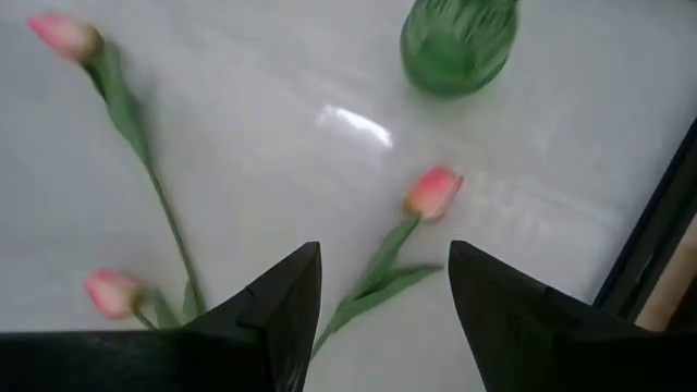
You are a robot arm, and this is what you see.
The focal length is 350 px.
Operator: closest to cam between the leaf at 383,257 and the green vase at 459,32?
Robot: green vase
